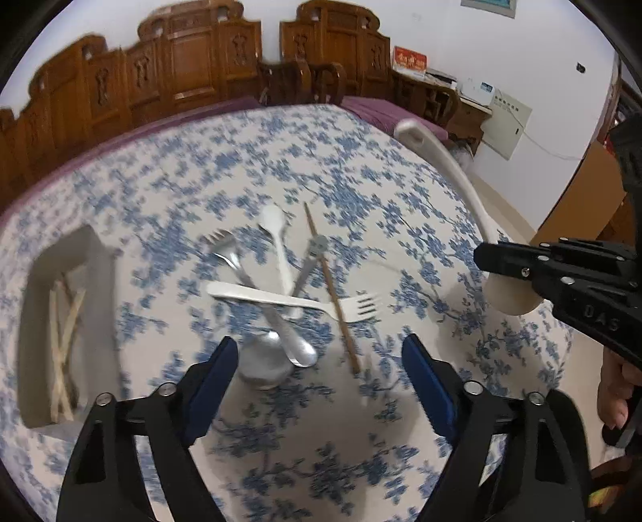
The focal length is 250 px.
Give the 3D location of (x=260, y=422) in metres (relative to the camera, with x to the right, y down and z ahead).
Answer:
(-0.043, 0.107, 0.151)

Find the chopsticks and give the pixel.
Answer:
[63, 341]

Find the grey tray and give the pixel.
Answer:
(96, 289)

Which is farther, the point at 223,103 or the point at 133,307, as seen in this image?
the point at 223,103

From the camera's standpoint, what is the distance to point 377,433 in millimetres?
153

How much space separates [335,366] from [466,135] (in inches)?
67.10

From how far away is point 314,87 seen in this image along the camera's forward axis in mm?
749

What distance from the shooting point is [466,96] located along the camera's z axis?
1145mm

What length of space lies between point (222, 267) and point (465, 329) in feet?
0.820

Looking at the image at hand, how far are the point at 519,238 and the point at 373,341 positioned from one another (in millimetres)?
1675

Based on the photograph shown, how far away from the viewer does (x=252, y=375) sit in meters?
0.170

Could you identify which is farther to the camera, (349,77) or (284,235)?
(349,77)

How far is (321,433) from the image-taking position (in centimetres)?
15.1

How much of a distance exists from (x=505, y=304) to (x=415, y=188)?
0.273 m

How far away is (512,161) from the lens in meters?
1.143

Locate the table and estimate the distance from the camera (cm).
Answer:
[361,153], 41.1 cm

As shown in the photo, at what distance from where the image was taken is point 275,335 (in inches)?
7.50

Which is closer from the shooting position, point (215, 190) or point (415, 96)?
point (215, 190)

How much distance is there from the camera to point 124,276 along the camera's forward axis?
20.6 centimetres

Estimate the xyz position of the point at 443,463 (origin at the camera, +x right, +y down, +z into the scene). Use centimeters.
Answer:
(9.8, 15.2, 13.5)
